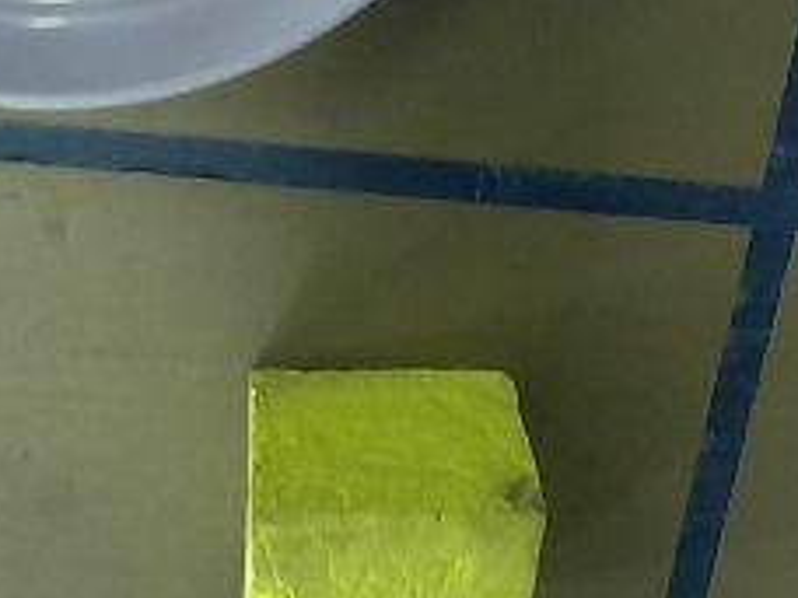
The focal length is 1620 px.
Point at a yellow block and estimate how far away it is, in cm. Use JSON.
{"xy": [397, 564], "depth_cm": 32.0}
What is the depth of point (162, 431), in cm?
37.7
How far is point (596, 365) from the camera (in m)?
0.371
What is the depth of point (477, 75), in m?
0.346
